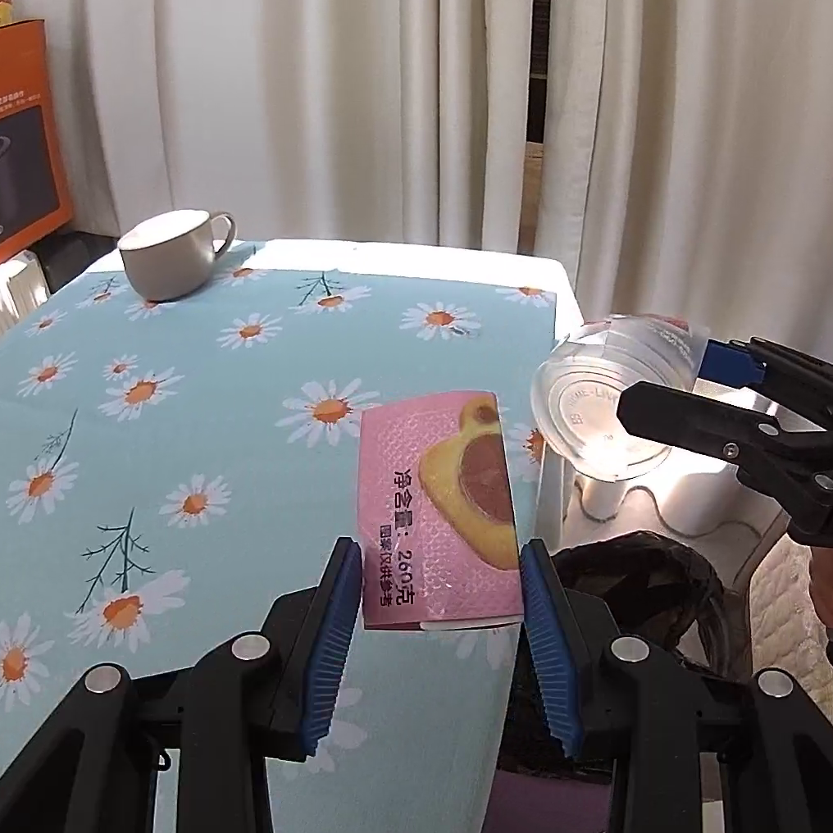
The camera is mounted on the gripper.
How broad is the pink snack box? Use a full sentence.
The true width of the pink snack box is 4.0 centimeters.

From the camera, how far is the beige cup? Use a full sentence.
The depth of the beige cup is 41.0 centimeters.

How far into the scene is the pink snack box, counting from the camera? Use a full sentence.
Seen from the camera, the pink snack box lies at a depth of 12.3 centimeters.

